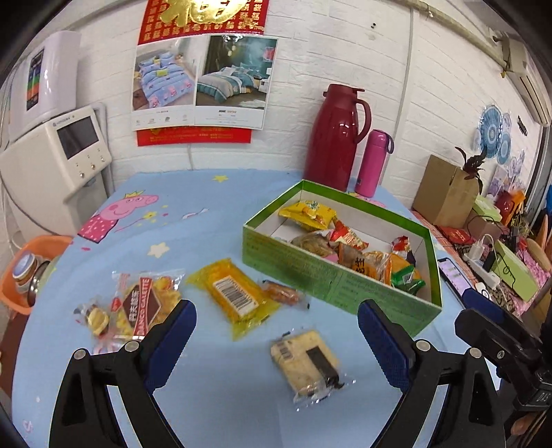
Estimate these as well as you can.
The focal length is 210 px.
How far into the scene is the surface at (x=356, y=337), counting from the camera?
Somewhere near 23.2cm.
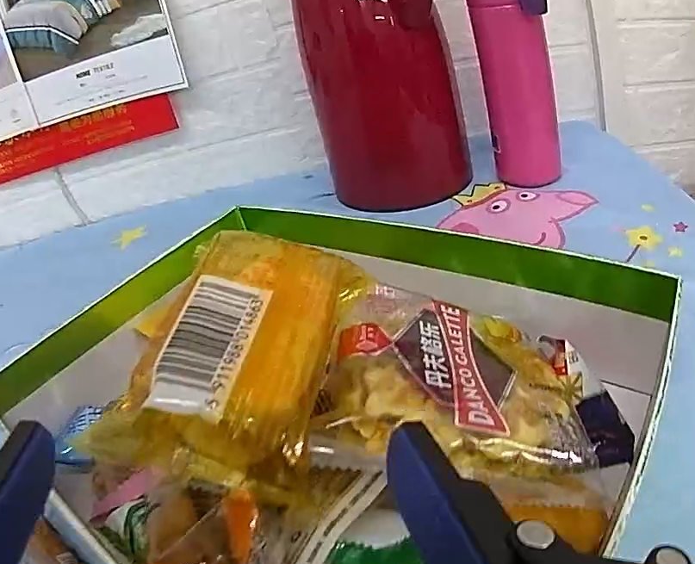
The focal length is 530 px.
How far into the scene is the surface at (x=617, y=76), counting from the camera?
Somewhere near 51.2cm.
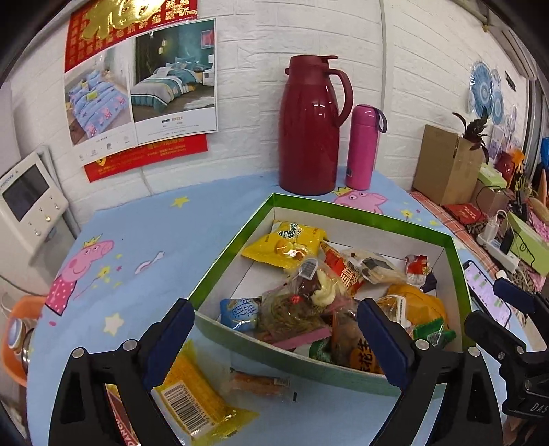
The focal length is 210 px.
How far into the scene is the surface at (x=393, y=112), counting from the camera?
Somewhere near 46.6cm.
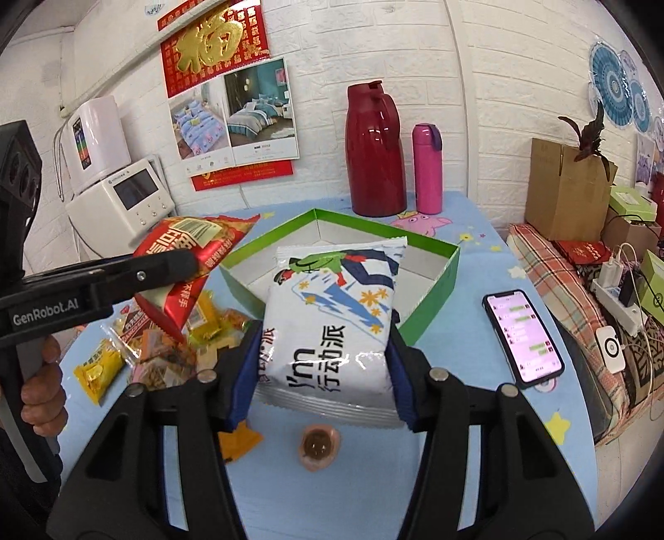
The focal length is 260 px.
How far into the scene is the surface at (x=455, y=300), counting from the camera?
Somewhere near 30.3cm.
